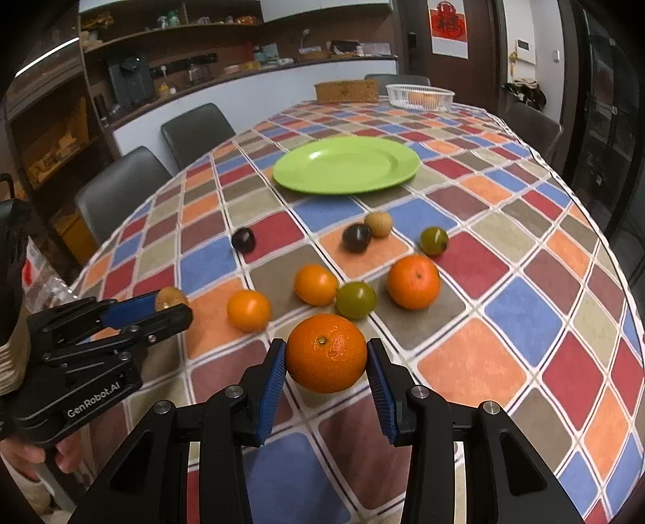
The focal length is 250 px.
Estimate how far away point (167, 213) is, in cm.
36.6
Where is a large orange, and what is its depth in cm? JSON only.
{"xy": [326, 353], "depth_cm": 10.1}
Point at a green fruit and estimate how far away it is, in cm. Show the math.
Position in the image: (355, 300)
Opposite edges: (335, 301), (376, 301)
Apparent size = 376 - 335 = 41 px
Real size ~ 3.0 cm
Depth = focal length * real size / apparent size = 250 * 3.0 / 41 = 18.3 cm
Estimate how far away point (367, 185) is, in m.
0.286
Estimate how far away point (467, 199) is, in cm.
27.5
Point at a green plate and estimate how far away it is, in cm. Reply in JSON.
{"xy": [346, 165], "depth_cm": 35.9}
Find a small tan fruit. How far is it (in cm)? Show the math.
Position in the image: (378, 224)
Opposite edges: (372, 212), (388, 236)
Apparent size = sqrt((388 - 372)**2 + (236 - 212)**2) = 29 px
Real size ~ 2.8 cm
Depth = focal length * real size / apparent size = 250 * 2.8 / 29 = 24.1 cm
